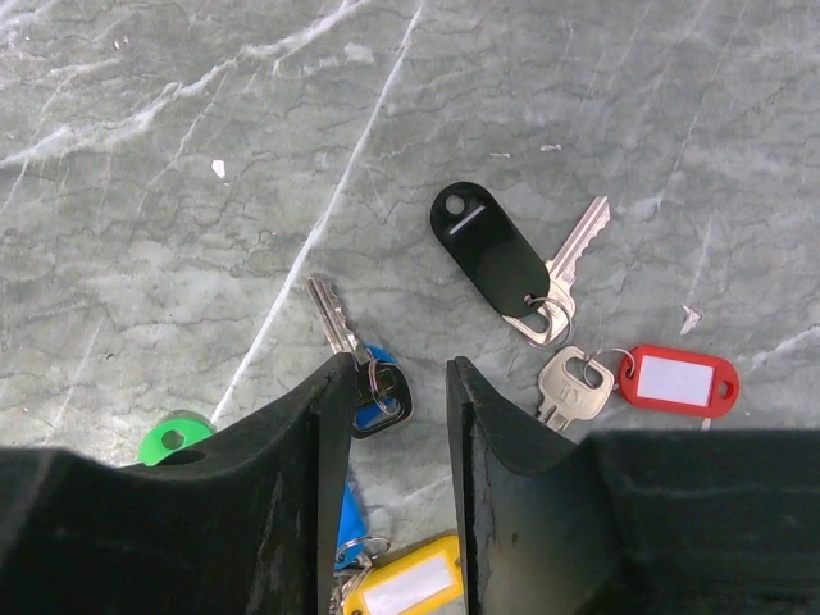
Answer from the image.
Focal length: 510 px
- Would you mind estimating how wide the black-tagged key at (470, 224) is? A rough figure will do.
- Approximately 2 cm
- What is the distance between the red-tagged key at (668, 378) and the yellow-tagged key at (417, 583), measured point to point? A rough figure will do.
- Approximately 11 cm
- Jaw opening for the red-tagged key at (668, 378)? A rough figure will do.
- Approximately 2 cm
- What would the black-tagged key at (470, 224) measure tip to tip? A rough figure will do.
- Approximately 5 cm
